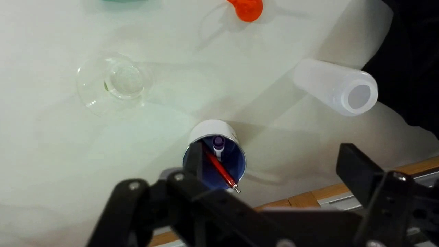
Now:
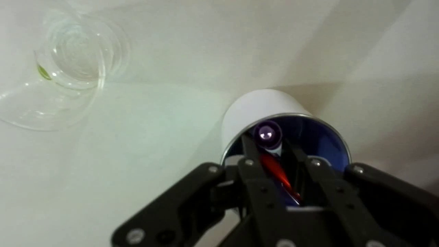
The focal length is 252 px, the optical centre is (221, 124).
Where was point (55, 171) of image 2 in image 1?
[87, 141]
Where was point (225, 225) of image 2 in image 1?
hidden
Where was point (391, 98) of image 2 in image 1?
[289, 141]
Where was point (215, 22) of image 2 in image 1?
[203, 82]
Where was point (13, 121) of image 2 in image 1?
[74, 107]
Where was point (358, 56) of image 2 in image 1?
[273, 115]
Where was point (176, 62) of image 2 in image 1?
[178, 96]
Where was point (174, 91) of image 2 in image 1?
[172, 111]
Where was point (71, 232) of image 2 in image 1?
[83, 183]
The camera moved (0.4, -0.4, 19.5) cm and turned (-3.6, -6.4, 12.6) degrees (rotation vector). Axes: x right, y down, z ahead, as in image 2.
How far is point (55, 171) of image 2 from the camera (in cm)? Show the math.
Match in image 1: (87, 141)
Lens distortion: small
Corrected for the turn = (87, 141) rotated by (3.6, 6.4, -12.6) degrees = (126, 149)
Disparity in x = 126 - 55 = 71 px
Pixels from centre = 126 - 221 = -95 px
Depth = (focal length · move right - pixels from centre · move ahead) / disparity = (252 · 0.4 - (-95) · 19.5) / 71 = (100.8 - (-1852.5)) / 71 = 1953.3 / 71 = 27.5 cm
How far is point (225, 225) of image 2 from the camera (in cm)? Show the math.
Match in image 1: hidden, so can't triangulate
Estimated depth ≈ 30.1 cm
